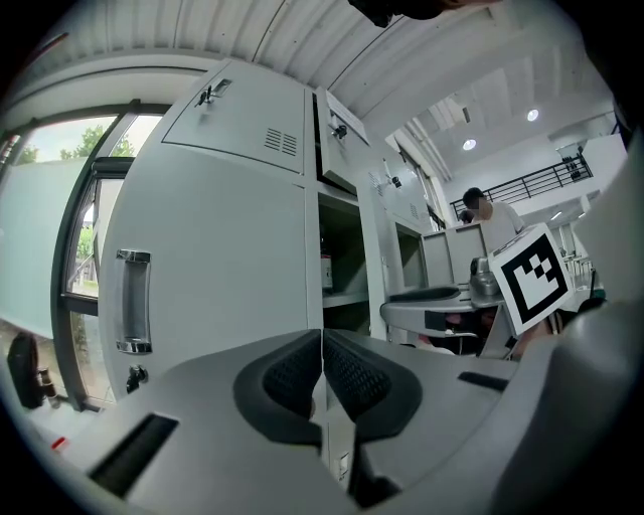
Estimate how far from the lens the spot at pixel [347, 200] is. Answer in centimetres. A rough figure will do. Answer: About 34 centimetres.
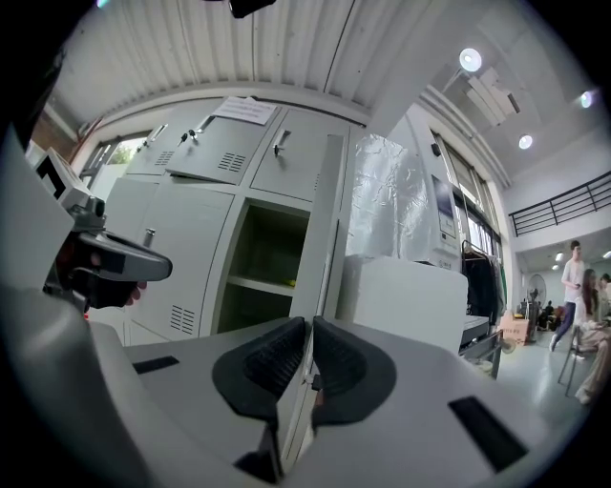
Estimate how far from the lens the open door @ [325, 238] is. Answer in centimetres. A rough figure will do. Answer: About 13 centimetres.
